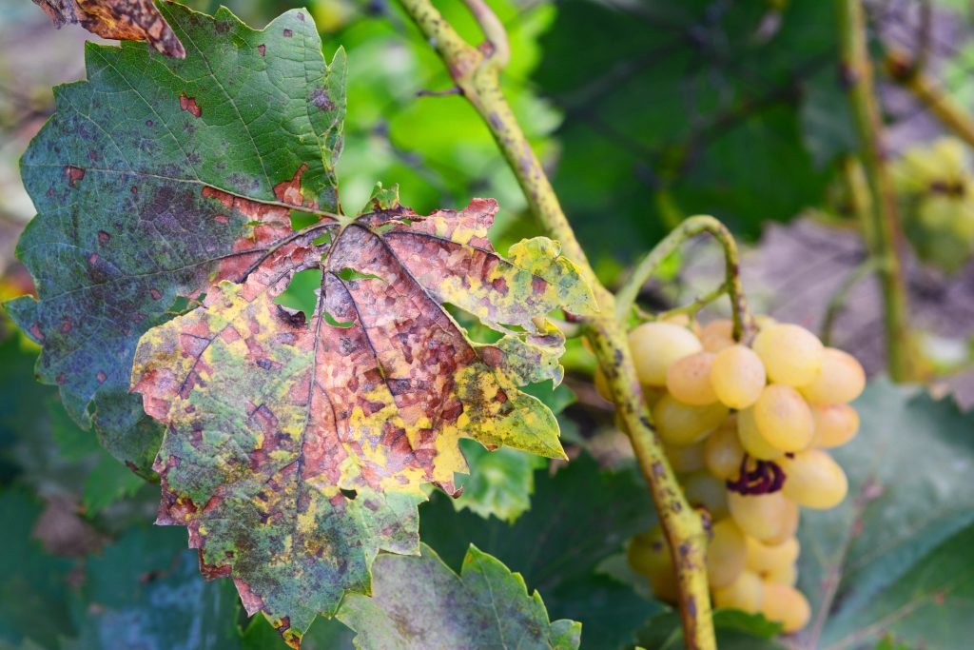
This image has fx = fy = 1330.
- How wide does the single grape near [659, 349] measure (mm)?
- Just about 23 mm.
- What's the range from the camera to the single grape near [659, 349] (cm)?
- It's roughly 47.7 cm from the lens.
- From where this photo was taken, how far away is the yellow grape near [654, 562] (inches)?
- Maybe 20.4 in.
